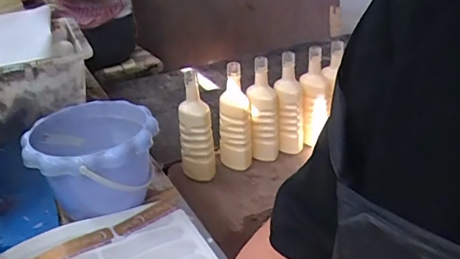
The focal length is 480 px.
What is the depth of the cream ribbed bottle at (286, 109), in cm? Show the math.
Edge pixels: (284, 51), (293, 154)
Actual size ≈ 26.1 cm
Size in pixels = sqrt((293 - 284)^2 + (154 - 51)^2) = 103 px
Distance = focal length * actual size / size in pixels = 480 * 26.1 / 103 = 121.6 cm
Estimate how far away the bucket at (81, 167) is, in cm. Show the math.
Edge pixels: (20, 143), (153, 143)
Actual size ≈ 16.3 cm
Size in pixels = 153 - 20 = 133 px
Distance = focal length * actual size / size in pixels = 480 * 16.3 / 133 = 58.8 cm
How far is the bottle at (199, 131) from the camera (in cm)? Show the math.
Edge pixels: (191, 68), (200, 181)
Actual size ≈ 26.4 cm
Size in pixels = sqrt((200 - 191)^2 + (181 - 68)^2) = 113 px
Distance = focal length * actual size / size in pixels = 480 * 26.4 / 113 = 112.1 cm
